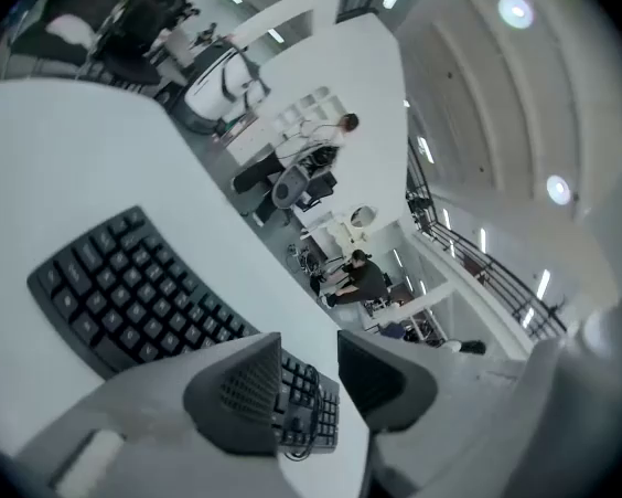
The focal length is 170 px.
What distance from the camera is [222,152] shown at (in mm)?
1942

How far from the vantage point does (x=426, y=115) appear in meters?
4.275

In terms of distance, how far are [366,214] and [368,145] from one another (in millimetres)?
1335

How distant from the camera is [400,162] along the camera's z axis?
2.710 m

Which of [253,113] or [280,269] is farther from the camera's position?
[253,113]

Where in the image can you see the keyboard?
(125, 290)

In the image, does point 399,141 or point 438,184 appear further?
point 438,184

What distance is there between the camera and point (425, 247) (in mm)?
4060

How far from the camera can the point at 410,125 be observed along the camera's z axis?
4877 millimetres

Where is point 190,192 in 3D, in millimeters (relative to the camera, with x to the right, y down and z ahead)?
(-224, -105, 257)

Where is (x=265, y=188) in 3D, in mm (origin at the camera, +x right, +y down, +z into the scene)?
(-782, -1047, 2691)

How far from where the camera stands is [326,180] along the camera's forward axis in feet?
9.031

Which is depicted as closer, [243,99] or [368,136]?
[243,99]

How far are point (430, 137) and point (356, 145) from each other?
499.3 cm

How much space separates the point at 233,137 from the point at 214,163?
77.8 centimetres

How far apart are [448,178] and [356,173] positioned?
5315 millimetres

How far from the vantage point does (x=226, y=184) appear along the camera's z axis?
1723 millimetres

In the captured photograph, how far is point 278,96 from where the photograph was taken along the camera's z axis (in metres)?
2.091
